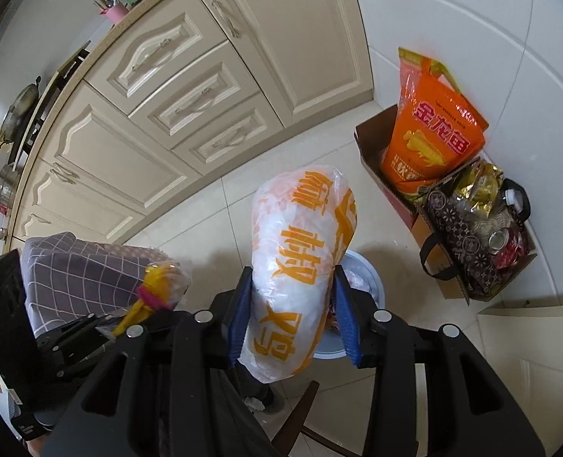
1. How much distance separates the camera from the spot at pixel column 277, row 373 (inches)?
Estimated at 3.7 inches.
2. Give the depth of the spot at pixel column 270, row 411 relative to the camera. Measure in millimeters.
639 millimeters, roughly.
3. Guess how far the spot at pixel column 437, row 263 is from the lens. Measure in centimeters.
Maybe 41.4 centimeters.
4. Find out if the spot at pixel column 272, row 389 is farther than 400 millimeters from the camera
yes
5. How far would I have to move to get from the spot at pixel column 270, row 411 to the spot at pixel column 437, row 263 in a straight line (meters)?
Approximately 0.708 meters.
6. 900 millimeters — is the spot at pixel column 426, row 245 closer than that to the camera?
yes
